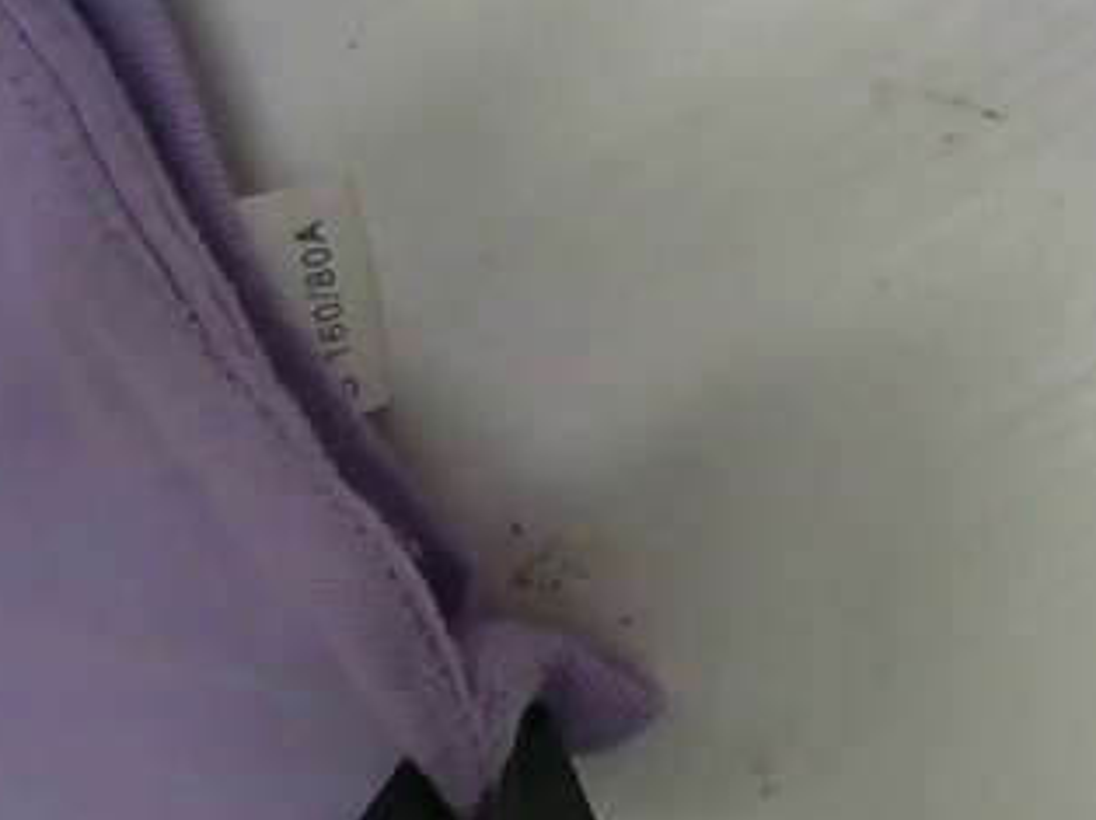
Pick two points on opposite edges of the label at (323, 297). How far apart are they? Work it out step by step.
Real span ≈ 2.2 cm
Edge pixels: (294, 189), (352, 401)
Span in the image = √((352 − 294)² + (401 − 189)²) = 220 px
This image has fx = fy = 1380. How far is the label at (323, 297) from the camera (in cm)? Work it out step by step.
Depth = focal length × real span / span in the image = 1380 × 2.2 / 220 = 13.8 cm
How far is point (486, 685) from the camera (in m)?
0.145
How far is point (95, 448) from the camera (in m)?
0.152
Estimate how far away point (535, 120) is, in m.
0.128
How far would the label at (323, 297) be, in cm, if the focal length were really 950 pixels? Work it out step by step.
Depth = focal length × real span / span in the image = 950 × 2.2 / 220 = 9.5 cm
